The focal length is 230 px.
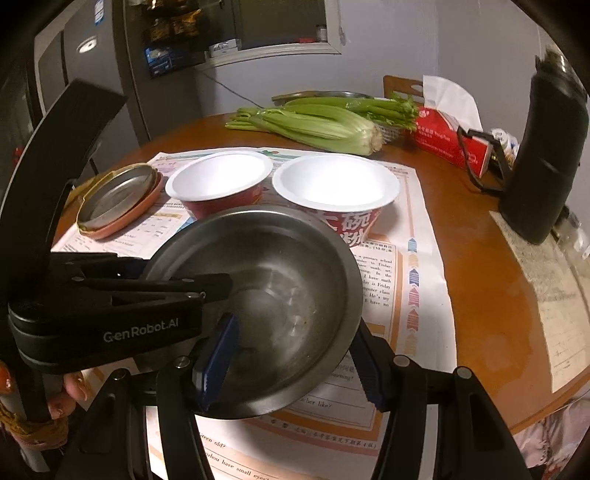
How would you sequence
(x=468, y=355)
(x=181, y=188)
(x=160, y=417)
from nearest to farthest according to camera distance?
(x=160, y=417), (x=468, y=355), (x=181, y=188)

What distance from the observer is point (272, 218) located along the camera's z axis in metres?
0.149

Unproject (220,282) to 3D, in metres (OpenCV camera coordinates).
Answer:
(-0.046, 0.016, 0.140)

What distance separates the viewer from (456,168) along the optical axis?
31.0 cm

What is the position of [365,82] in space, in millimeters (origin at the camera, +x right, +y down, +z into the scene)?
(434, -1042, 995)

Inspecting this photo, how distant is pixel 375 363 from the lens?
0.245ft

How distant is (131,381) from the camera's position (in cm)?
6.1

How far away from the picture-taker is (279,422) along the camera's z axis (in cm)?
10.6

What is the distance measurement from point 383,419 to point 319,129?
0.374m

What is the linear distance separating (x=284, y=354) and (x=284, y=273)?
0.177ft

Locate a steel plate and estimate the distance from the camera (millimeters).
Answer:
[118, 192], 278 millimeters

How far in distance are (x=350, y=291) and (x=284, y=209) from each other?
72 mm

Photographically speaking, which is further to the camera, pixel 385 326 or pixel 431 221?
pixel 431 221

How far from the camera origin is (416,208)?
22.8 centimetres

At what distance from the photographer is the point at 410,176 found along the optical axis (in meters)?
0.279

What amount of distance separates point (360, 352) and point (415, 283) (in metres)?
0.103

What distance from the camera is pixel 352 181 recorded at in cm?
21.2

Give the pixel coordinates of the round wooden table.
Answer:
[490,295]

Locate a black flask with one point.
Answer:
(546, 159)

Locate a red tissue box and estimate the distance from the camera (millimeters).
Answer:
(446, 137), 292 millimeters

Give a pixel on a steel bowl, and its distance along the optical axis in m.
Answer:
(273, 295), 0.153 m

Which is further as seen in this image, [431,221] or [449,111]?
[449,111]
